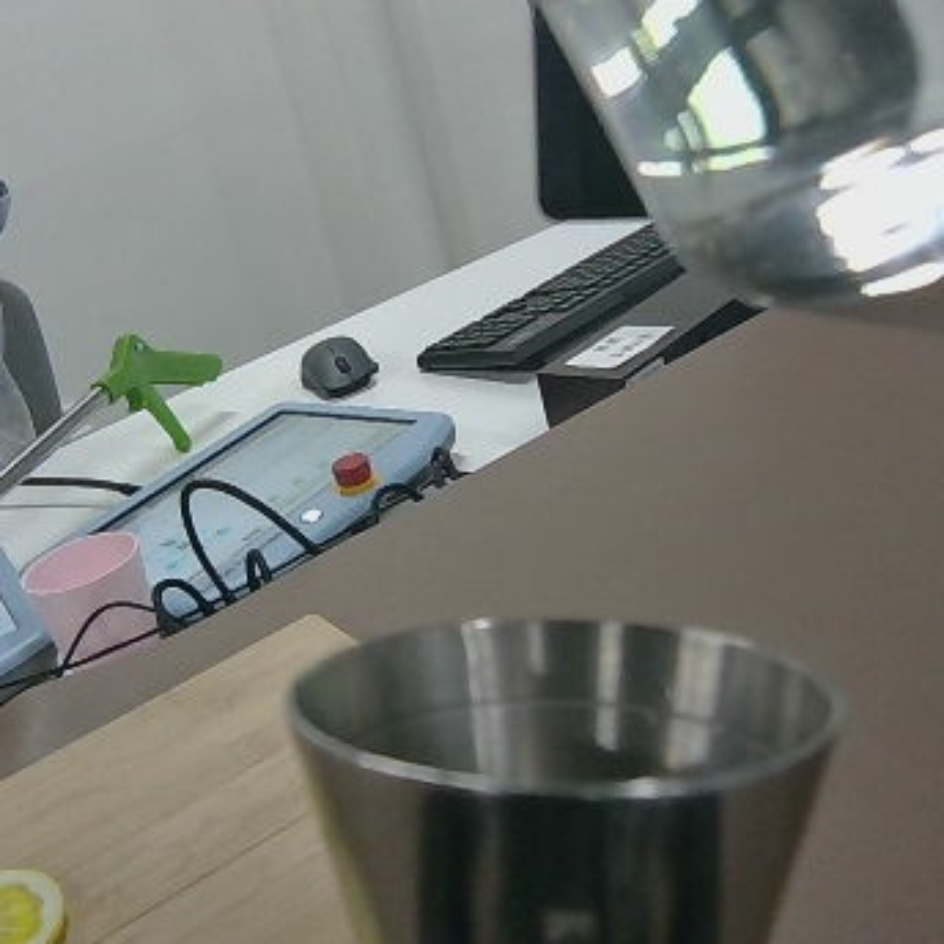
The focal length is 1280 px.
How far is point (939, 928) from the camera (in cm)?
36.3
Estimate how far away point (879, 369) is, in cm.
72.4
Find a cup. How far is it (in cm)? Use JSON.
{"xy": [563, 808], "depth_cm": 11.7}
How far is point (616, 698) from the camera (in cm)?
17.0
